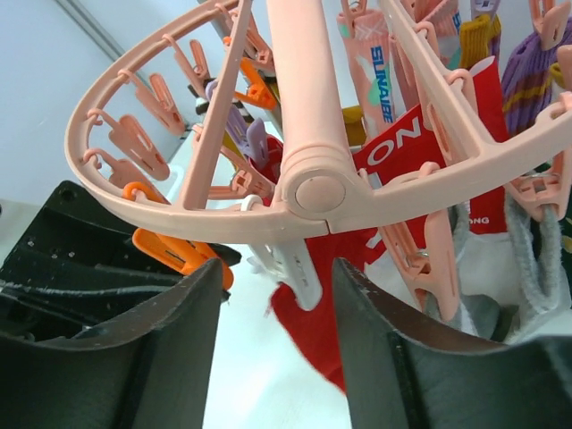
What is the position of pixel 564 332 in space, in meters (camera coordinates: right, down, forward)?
(0.285, 0.118, 0.354)

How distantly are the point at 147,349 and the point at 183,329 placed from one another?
2.2cm

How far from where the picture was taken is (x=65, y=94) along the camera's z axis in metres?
0.799

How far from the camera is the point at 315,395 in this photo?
43.2 cm

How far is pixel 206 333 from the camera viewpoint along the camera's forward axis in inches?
4.34

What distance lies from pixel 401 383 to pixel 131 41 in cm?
94.6

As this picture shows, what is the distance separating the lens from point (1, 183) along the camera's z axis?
29.04 inches

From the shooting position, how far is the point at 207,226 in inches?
5.71

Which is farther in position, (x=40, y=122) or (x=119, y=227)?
(x=40, y=122)

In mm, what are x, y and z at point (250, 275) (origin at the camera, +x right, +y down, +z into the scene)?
(-58, 96, 579)

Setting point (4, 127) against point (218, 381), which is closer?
point (218, 381)

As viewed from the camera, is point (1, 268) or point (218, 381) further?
point (218, 381)

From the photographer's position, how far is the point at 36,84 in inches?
29.60

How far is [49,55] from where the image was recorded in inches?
29.96

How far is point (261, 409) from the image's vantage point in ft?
1.485

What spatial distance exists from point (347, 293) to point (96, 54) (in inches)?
37.84

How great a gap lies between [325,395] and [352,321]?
377 millimetres

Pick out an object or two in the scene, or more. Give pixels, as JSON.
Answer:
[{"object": "white clip", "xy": [290, 266]}, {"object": "hanger ring", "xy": [308, 191]}]
